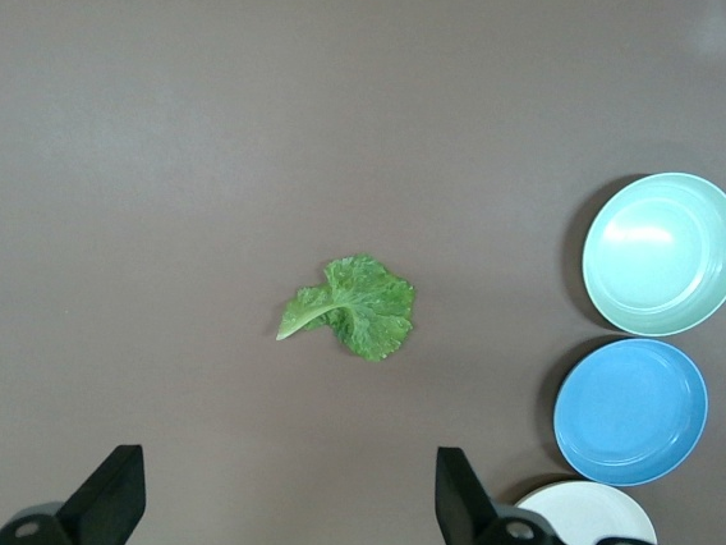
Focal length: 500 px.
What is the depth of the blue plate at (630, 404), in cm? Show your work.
Physical size ≈ 19.4 cm
Edge pixels: (631, 339), (631, 484)
Size in the image = 484 - 339 = 145 px
Distance from the camera = focal length * physical size / size in the image = 500 * 19.4 / 145 = 66.9 cm
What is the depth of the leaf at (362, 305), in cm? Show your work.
Physical size ≈ 14.1 cm
Edge pixels: (298, 291), (410, 316)
Size in the image = sqrt((410 - 298)^2 + (316 - 291)^2) = 115 px
Distance from the camera = focal length * physical size / size in the image = 500 * 14.1 / 115 = 61.3 cm
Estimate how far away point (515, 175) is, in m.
0.600
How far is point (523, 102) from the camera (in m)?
0.587
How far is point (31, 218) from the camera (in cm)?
59.1
